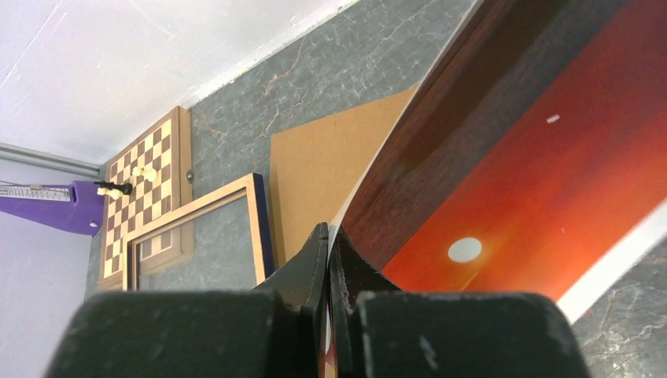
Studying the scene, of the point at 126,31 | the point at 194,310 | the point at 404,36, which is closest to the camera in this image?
the point at 194,310

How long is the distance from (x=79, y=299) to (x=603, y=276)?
1.003 m

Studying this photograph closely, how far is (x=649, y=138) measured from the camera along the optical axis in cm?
24.0

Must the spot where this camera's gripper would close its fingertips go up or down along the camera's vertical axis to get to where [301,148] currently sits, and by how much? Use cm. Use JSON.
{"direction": "up", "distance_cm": 7.4}

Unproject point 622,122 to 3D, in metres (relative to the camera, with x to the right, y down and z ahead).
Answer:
(0.209, -0.049, 0.242)

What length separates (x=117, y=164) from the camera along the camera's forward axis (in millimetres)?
744

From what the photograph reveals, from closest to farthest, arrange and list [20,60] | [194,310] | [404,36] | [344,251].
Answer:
[194,310], [344,251], [404,36], [20,60]

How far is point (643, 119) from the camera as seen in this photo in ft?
0.786

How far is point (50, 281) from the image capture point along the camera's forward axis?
775mm

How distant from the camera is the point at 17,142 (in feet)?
2.475

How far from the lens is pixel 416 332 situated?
3.1 centimetres

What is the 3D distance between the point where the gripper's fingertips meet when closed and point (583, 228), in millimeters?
216

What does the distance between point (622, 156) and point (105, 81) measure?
73.0 cm

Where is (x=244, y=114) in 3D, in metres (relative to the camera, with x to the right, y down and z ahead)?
(-0.143, -0.124, 0.554)

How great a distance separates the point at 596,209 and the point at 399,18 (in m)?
0.299

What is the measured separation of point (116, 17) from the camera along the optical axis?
0.480 m

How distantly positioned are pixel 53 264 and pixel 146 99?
472 millimetres

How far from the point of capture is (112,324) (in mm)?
32

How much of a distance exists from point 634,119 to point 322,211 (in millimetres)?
298

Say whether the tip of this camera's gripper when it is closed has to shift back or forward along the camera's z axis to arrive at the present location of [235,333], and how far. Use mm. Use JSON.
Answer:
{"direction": "back", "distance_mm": 118}

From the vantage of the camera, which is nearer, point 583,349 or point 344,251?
point 344,251

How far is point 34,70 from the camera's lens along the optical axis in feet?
1.835

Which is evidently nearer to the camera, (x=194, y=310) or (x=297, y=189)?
(x=194, y=310)

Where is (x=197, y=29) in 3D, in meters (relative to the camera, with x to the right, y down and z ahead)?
(-0.203, -0.244, 0.512)

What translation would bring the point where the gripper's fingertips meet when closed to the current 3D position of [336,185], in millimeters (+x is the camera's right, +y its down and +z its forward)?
(6, -23, 263)

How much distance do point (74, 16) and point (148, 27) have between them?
0.093m

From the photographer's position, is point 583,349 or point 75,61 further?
point 75,61
